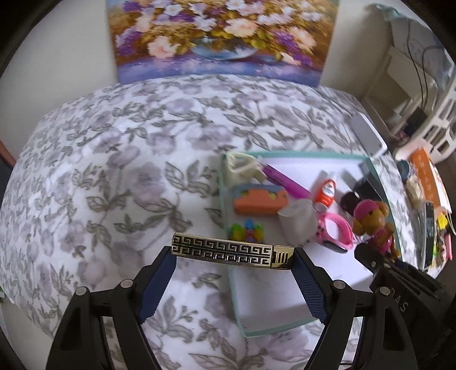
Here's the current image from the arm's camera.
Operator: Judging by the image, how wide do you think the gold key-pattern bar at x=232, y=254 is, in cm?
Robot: 1.4 cm.
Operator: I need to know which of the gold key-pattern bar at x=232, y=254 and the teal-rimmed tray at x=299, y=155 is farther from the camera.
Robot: The teal-rimmed tray.
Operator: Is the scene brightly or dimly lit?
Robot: The scene is brightly and fairly evenly lit.
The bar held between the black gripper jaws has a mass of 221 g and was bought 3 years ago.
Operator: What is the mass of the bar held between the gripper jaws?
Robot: The bar has a mass of 221 g.
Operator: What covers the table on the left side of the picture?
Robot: It is a white cloth printed with small grey and purple flowers.
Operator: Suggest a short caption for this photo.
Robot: Gripper holding a patterned bar above a floral table
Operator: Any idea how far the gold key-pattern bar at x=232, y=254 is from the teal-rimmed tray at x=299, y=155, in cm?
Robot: 20.8 cm.
